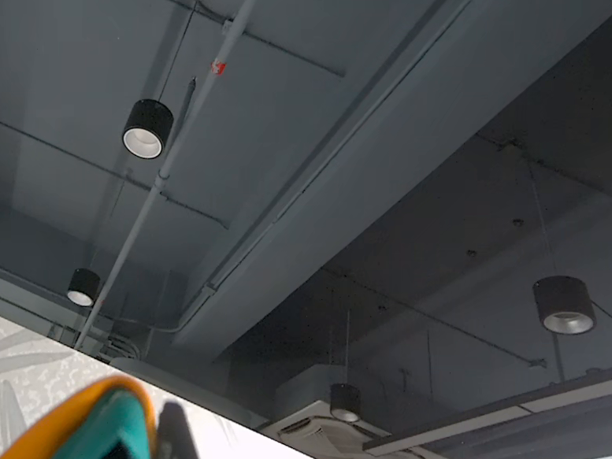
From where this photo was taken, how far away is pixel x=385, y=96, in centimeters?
225

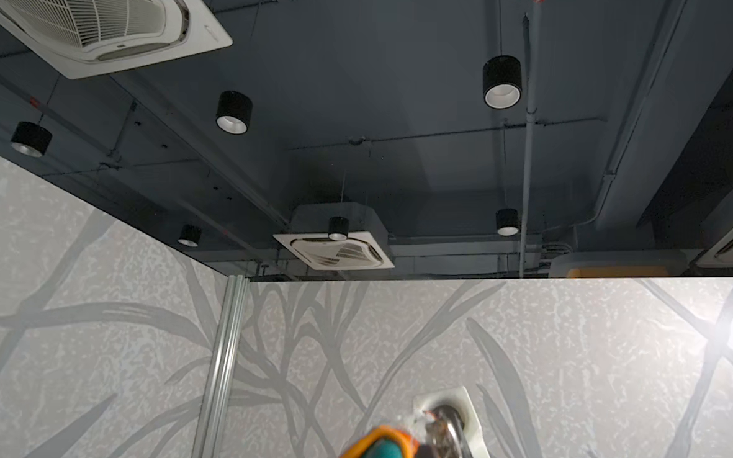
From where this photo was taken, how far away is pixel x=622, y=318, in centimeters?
65

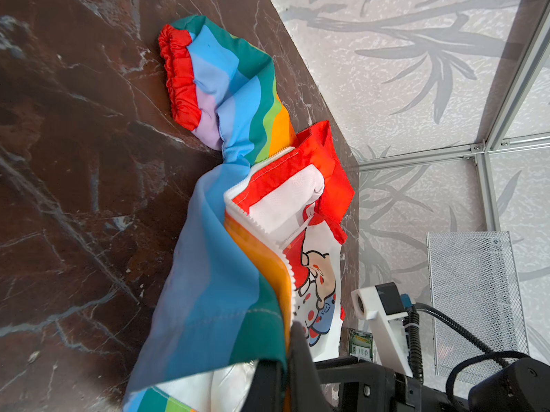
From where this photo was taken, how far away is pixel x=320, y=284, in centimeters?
34

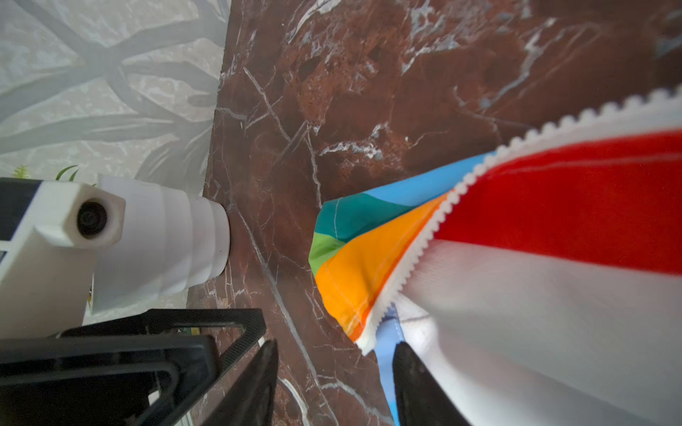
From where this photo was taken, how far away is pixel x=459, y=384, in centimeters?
10

